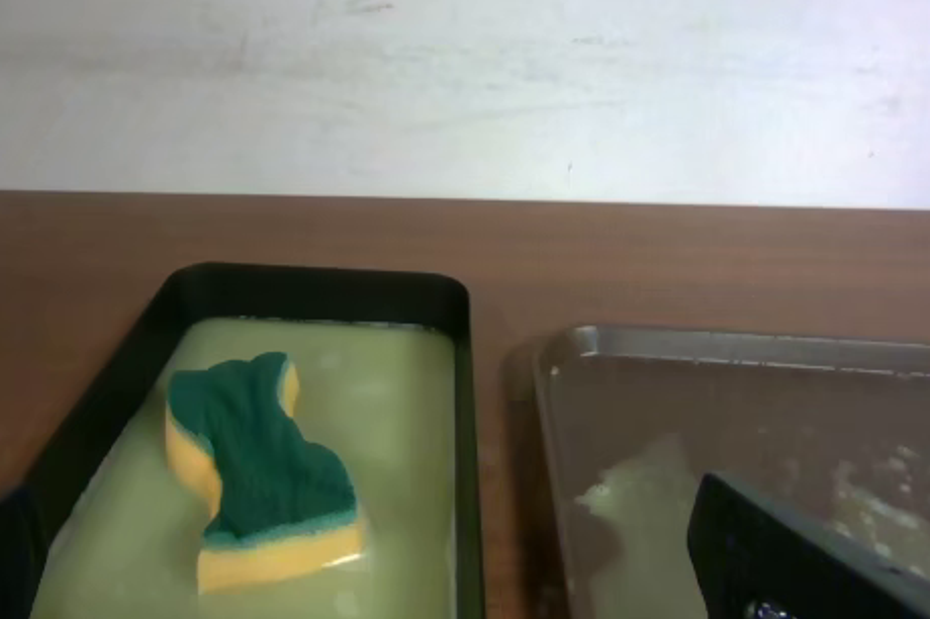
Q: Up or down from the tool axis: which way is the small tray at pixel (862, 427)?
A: down
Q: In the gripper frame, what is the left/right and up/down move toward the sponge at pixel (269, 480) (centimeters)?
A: 4.2 left, 12.4 down
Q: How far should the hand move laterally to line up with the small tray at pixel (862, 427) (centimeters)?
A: 26.3 right
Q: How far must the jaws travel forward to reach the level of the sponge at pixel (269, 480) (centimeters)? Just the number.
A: 14.0
